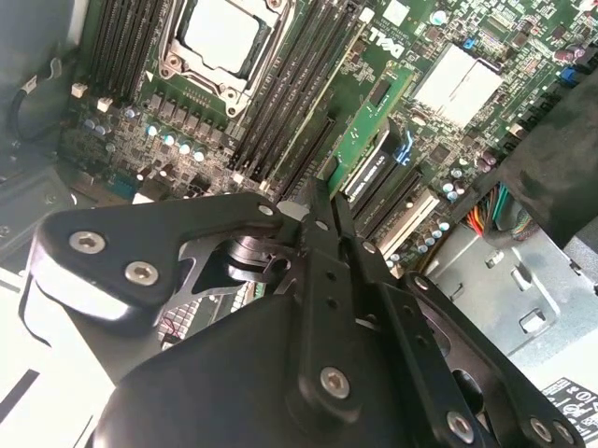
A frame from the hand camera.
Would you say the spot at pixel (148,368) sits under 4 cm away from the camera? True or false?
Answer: false
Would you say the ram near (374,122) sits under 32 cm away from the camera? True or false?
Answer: true
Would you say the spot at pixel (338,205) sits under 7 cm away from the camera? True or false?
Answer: false
